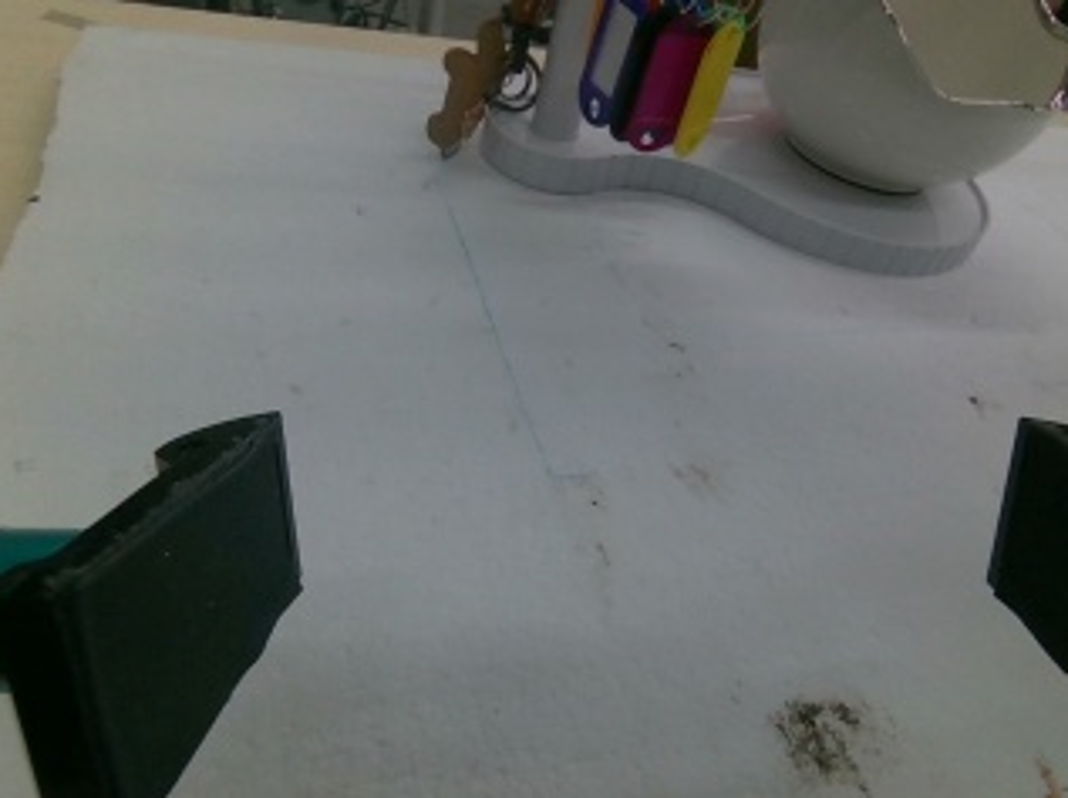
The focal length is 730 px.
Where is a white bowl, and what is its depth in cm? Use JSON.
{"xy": [918, 85], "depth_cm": 28.2}
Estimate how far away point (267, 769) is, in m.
0.134
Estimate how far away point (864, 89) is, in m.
0.294
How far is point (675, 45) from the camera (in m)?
0.250
